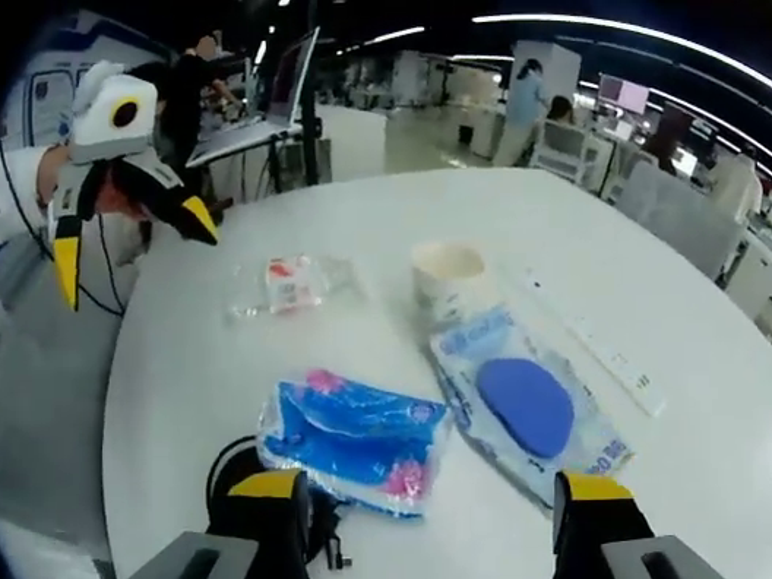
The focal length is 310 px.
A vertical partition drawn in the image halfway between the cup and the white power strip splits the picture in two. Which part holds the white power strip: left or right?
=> right
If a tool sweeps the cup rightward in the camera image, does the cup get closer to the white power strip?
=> yes
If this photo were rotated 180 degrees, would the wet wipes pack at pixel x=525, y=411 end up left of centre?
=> yes
